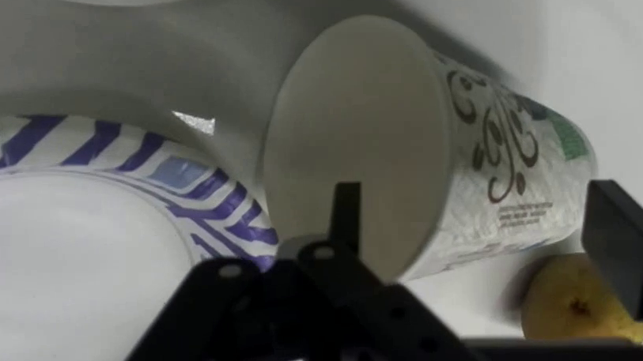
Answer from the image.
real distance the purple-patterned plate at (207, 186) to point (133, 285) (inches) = 2.4
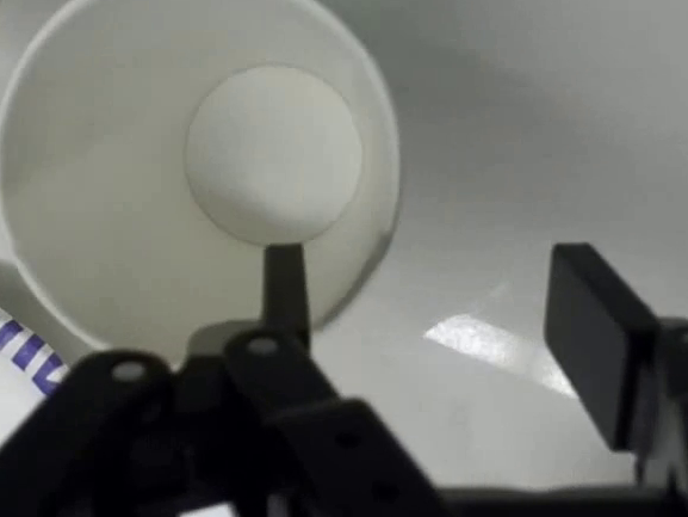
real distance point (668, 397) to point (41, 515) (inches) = 3.0
